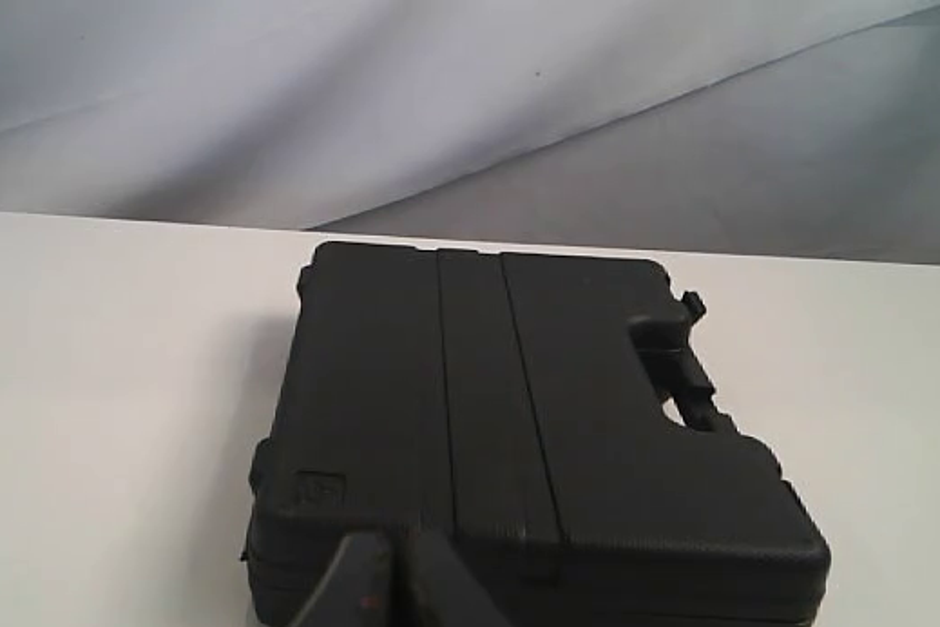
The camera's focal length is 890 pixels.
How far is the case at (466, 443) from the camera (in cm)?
36.4
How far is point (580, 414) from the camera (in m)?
0.384
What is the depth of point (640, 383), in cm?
41.1
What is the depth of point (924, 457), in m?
0.473
